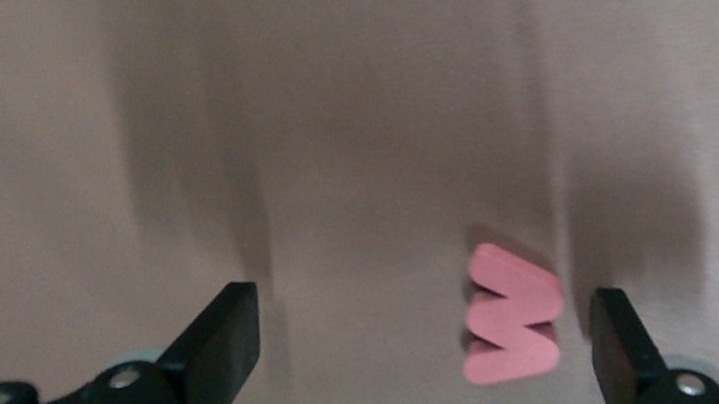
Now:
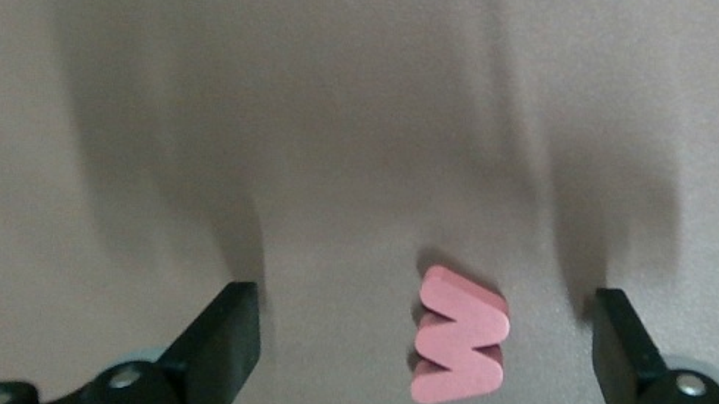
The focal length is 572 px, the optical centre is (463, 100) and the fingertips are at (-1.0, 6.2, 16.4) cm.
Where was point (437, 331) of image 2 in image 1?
[488, 308]
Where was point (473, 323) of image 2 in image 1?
[524, 299]
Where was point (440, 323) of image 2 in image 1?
[491, 300]
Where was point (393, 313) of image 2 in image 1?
[443, 292]
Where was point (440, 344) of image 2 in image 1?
[492, 322]
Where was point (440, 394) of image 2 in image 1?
[494, 374]
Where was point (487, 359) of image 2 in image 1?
[540, 337]
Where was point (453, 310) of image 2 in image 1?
[504, 287]
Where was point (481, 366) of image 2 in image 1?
[535, 344]
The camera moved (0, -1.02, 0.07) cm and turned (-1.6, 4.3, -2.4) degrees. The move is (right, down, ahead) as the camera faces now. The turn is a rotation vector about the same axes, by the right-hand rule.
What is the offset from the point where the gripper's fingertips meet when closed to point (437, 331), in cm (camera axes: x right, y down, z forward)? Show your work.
In image 1: (488, 308)
Lens distortion: small
Corrected for the turn = (488, 308) rotated by (1.6, -4.3, 2.4) degrees = (437, 290)
Disparity in y = 290 - 331 = -41 px
Pixels from centre = 290 - 100 = 190 px
Depth = (focal length * move down - pixels from centre * move ahead) / disparity = (572 * (-1.02) - 190 * 0.07) / (-41) = (-583.44 - 13.3) / (-41) = -596.74 / (-41) = 14.6 cm
Right of the camera = (x - centre x) * depth / focal length = (437 - 463) * 14.6 / 572 = -0.7 cm
Down from the camera = (y - centre y) * depth / focal length = (331 - 100) * 14.6 / 572 = 5.9 cm
Offset = (right, down, depth) - fingertips = (-0.7, 5.9, 14.6) - (-1.0, 6.2, 16.4) = (0.3, -0.3, -1.8) cm
Between the fingers? yes
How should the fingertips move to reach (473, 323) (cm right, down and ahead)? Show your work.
In image 1: (524, 299)
Lens distortion: small
Corrected for the turn = (524, 299) rotated by (1.6, -4.3, 2.4) degrees = (473, 282)
Disparity in y = 282 - 323 = -41 px
Pixels from centre = 282 - 100 = 182 px
Depth = (focal length * move down - pixels from centre * move ahead) / disparity = (572 * (-1.02) - 182 * 0.07) / (-41) = (-583.44 - 12.74) / (-41) = -596.18 / (-41) = 14.5 cm
Right of the camera = (x - centre x) * depth / focal length = (473 - 463) * 14.5 / 572 = 0.3 cm
Down from the camera = (y - centre y) * depth / focal length = (323 - 100) * 14.5 / 572 = 5.7 cm
Offset = (right, down, depth) - fingertips = (0.3, 5.7, 14.5) - (-1.0, 6.2, 16.4) = (1.3, -0.5, -1.9) cm
Between the fingers? yes
